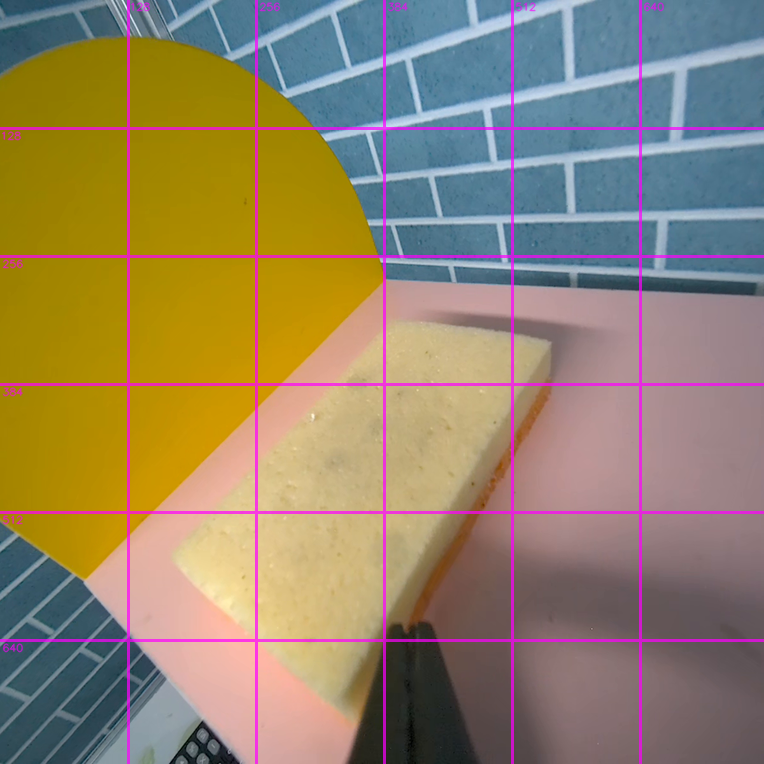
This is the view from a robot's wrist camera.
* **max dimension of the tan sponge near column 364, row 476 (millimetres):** 115
